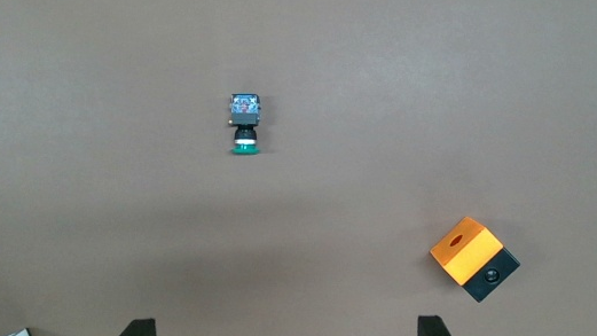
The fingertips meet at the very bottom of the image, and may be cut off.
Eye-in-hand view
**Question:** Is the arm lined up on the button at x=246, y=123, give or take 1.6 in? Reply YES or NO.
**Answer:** NO

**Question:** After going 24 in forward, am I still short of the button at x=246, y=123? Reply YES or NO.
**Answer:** NO

